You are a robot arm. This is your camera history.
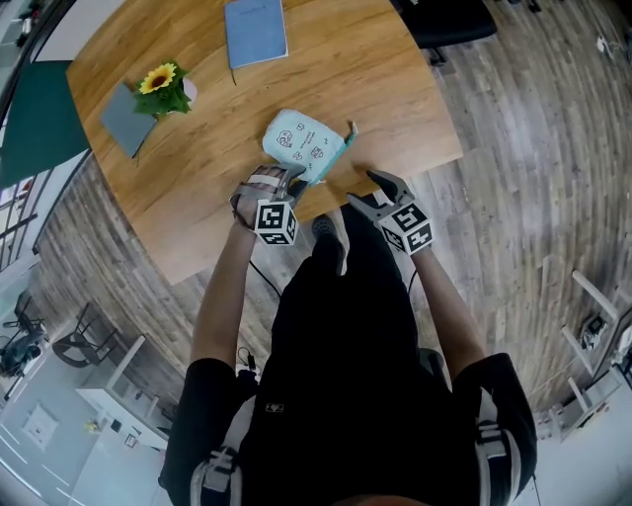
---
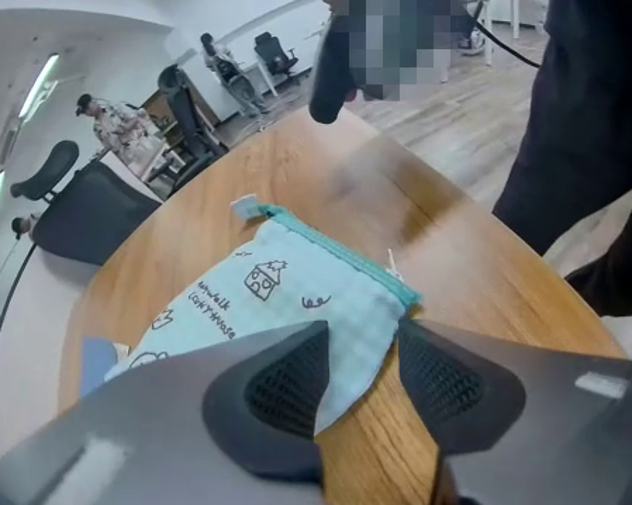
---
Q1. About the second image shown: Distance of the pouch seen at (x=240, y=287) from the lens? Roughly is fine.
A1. approx. 137 mm

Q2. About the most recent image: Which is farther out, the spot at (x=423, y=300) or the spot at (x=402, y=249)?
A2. the spot at (x=402, y=249)

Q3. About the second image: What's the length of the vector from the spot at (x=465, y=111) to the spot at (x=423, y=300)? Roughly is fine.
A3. approx. 1853 mm

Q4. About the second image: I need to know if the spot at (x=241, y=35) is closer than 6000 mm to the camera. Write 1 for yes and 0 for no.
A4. 1

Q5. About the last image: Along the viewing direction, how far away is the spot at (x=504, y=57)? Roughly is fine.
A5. approx. 1231 mm

